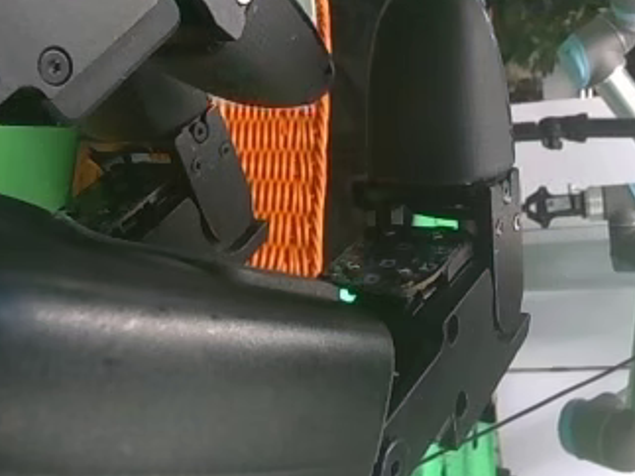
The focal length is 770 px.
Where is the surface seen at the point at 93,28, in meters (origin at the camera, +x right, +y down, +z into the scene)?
(-0.027, -0.026, 0.094)

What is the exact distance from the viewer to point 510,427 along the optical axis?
1.855m

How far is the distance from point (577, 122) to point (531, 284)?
2.791 ft

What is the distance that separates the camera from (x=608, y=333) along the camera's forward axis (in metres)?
1.815

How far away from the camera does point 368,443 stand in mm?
95

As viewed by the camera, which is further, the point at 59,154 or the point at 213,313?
the point at 59,154

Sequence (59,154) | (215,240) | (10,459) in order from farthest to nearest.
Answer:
(59,154), (215,240), (10,459)

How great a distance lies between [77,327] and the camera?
66mm

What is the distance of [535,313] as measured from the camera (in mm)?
1869

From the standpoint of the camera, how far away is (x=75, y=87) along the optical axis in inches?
3.69

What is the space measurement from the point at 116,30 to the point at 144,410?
0.165 ft

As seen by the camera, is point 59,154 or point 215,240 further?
point 59,154

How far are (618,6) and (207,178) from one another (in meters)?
1.314

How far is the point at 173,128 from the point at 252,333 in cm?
8.3

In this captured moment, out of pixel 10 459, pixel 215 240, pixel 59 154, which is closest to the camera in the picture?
pixel 10 459

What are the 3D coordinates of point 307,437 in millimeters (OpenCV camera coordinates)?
(-1, 21, 86)

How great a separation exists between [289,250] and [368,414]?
403 millimetres

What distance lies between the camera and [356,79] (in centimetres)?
98.8

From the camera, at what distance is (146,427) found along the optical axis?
0.071m

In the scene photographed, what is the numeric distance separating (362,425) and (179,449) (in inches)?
1.02

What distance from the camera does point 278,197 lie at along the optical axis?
50.3 centimetres

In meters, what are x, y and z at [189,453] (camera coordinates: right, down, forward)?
(-0.012, 0.020, 0.075)
